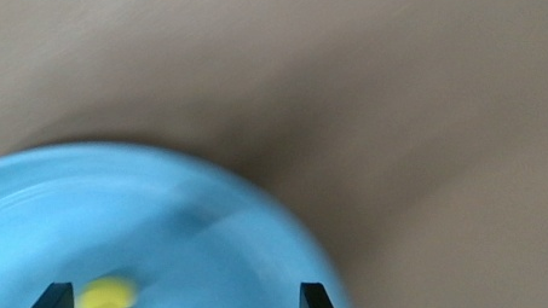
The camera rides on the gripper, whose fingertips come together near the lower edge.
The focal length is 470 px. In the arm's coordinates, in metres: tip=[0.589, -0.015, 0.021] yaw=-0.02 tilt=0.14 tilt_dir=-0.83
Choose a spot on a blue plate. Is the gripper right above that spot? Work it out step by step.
Blue plate: pixel (225, 237)
Where the gripper would land: (185, 267)
Gap right in the image: about 0.016 m
Gap up in the image: about 0.013 m
Image right, in the arm's axes = (cos(yaw), sin(yaw)) = (cos(-0.02), sin(-0.02)) = (1.000, -0.020)
Image up, in the arm's axes = (-sin(yaw), cos(yaw)) = (0.020, 1.000)
Move = gap right * image right + gap up * image up = 0.016 * (1.000, -0.020) + 0.013 * (0.020, 1.000) = (0.016, 0.013) m
Target = tip + move = (0.589, -0.015) + (0.016, 0.013) = (0.605, -0.002) m
Length of the move = sqrt(0.016^2 + 0.013^2) = 0.021 m
Lined up (within 0.02 m)? 0.021 >= 0.02, so no
